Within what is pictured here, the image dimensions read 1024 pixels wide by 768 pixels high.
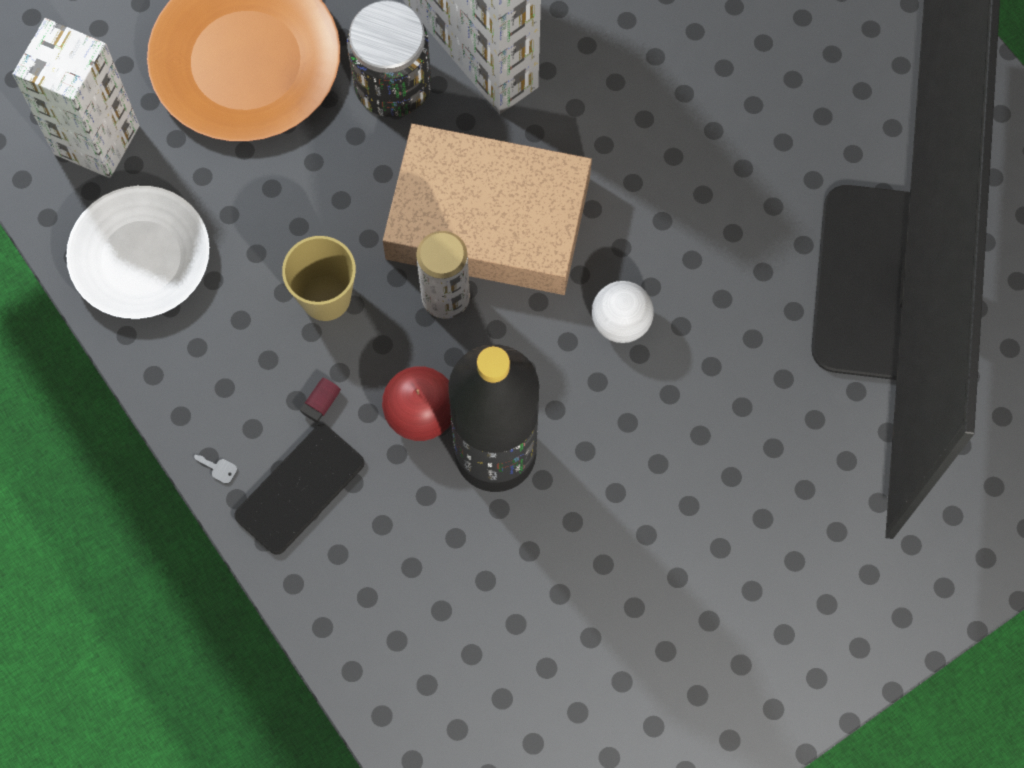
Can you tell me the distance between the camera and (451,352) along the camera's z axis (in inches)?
87.89

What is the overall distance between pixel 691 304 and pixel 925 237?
302 mm

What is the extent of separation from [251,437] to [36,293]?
85.4 cm

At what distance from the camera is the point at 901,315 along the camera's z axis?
2.149 m

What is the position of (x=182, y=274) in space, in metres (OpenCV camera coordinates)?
(-0.363, -0.120, 2.250)

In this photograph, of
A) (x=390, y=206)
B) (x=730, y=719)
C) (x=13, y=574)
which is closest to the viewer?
(x=730, y=719)

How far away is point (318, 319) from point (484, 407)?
14.29 inches

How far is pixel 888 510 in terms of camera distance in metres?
2.075

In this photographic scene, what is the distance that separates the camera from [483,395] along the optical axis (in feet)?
6.339

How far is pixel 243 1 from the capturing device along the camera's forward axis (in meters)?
2.353

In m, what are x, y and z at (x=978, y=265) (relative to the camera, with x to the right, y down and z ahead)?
(0.401, -0.102, 1.759)

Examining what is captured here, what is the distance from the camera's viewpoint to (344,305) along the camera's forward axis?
221.3cm

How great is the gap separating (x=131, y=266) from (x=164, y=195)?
0.087 m

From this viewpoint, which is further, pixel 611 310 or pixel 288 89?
pixel 288 89

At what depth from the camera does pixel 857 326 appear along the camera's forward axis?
7.320 ft

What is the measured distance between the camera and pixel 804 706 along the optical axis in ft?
6.942

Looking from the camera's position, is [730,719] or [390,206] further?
[390,206]
